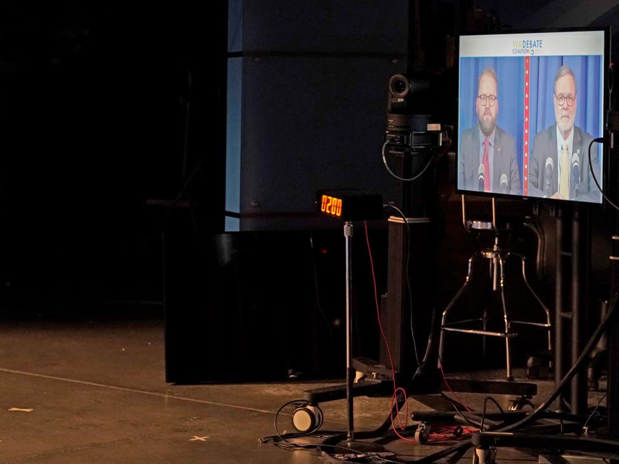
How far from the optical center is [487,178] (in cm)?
485

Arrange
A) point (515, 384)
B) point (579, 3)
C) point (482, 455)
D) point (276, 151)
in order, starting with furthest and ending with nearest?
1. point (579, 3)
2. point (276, 151)
3. point (515, 384)
4. point (482, 455)

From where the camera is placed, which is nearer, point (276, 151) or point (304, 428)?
point (304, 428)

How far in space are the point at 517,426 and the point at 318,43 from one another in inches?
98.0

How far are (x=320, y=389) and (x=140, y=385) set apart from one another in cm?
121

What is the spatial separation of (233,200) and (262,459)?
1929mm

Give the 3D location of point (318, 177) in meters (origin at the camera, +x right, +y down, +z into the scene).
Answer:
(0.05, -0.28, 6.07)

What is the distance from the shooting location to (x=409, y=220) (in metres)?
4.96

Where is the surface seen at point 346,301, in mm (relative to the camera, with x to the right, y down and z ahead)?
(150, 279, 4708)

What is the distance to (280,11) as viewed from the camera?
234 inches

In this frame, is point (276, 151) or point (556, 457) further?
point (276, 151)

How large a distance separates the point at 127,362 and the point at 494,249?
2.05 m

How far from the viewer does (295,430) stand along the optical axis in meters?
4.88

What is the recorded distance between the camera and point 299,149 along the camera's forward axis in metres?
6.04

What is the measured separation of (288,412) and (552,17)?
12.8ft

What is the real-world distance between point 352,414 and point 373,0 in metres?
2.37

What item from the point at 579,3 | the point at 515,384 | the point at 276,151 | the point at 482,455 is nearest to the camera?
the point at 482,455

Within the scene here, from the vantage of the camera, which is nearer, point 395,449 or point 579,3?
point 395,449

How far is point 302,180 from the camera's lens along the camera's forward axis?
6.05 m

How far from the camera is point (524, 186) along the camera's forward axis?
4.69 meters

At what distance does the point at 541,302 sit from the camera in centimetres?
599

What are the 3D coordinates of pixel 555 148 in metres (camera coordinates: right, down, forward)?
(0.96, -0.33, 4.53)

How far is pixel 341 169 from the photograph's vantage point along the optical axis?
6.08 metres
